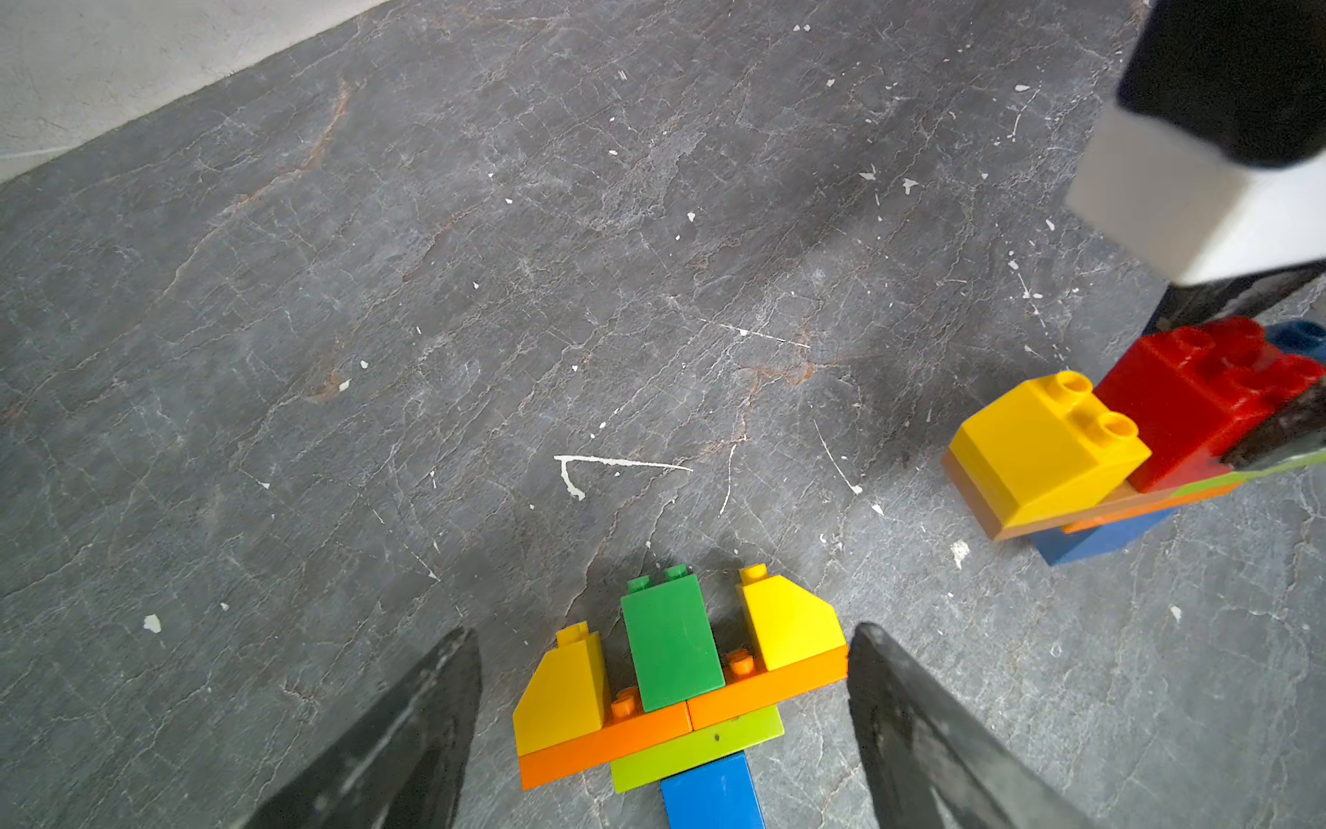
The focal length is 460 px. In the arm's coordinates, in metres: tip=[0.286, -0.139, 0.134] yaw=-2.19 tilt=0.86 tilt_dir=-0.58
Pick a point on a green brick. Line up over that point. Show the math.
Green brick: pixel (670, 640)
Spot straight below the gripper: (670, 632)
Offset right in the image ≈ 0.000 m
Offset up in the image ≈ -0.002 m
Image right, in the arm's axes = (cos(yaw), sin(yaw)) = (cos(-2.19), sin(-2.19)) = (-0.580, -0.814)
Image up, in the arm's axes = (-sin(yaw), cos(yaw)) = (0.814, -0.580)
Move = offset right · image right + offset up · image up = 0.000 · (-0.580, -0.814) + (-0.002) · (0.814, -0.580) = (-0.002, 0.001) m
Goal = tip + move = (0.286, -0.139) + (-0.002, 0.001) = (0.284, -0.138) m
Distance to move = √((-0.002)² + 0.001²) = 0.002 m
Lined up before the move (within 0.02 m)? 0.002 < 0.02, so yes
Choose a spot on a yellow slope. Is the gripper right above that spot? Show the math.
Yellow slope: pixel (1047, 444)
Spot straight below the gripper: (670, 632)
Offset right in the image ≈ 0.118 m
Offset up in the image ≈ 0.051 m
Image right, in the arm's axes = (cos(yaw), sin(yaw)) = (cos(-2.19), sin(-2.19)) = (-0.580, -0.814)
Image up, in the arm's axes = (-sin(yaw), cos(yaw)) = (0.814, -0.580)
Move = offset right · image right + offset up · image up = 0.118 · (-0.580, -0.814) + 0.051 · (0.814, -0.580) = (-0.027, -0.126) m
Goal = tip + move = (0.286, -0.139) + (-0.027, -0.126) = (0.259, -0.265) m
Distance to move = √((-0.027)² + (-0.126)²) = 0.129 m
Lined up (within 0.02 m)? 0.129 ≥ 0.02, so no
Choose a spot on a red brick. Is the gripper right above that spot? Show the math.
Red brick: pixel (1192, 401)
Spot straight below the gripper: (670, 632)
Offset right in the image ≈ 0.156 m
Offset up in the image ≈ 0.060 m
Image right, in the arm's axes = (cos(yaw), sin(yaw)) = (cos(-2.19), sin(-2.19)) = (-0.580, -0.814)
Image up, in the arm's axes = (-sin(yaw), cos(yaw)) = (0.814, -0.580)
Move = offset right · image right + offset up · image up = 0.156 · (-0.580, -0.814) + 0.060 · (0.814, -0.580) = (-0.042, -0.162) m
Goal = tip + move = (0.286, -0.139) + (-0.042, -0.162) = (0.244, -0.301) m
Distance to move = √((-0.042)² + (-0.162)²) = 0.167 m
Lined up (within 0.02 m)? 0.167 ≥ 0.02, so no
